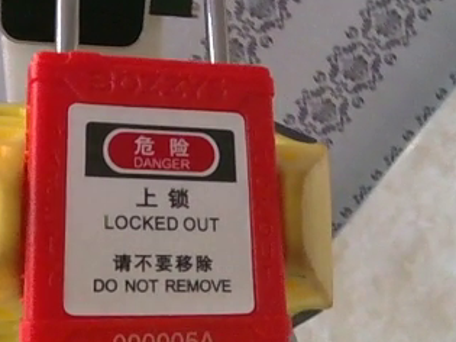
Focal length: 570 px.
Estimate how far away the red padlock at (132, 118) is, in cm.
8.6
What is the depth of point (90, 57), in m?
0.085
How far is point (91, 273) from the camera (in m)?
0.078
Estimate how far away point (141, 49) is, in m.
0.169
